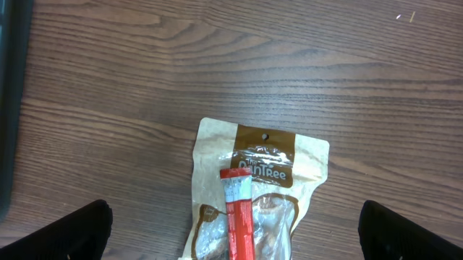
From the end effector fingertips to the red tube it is 15.6 centimetres.
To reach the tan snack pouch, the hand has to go right.
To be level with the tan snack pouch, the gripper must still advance 15.7 centimetres.
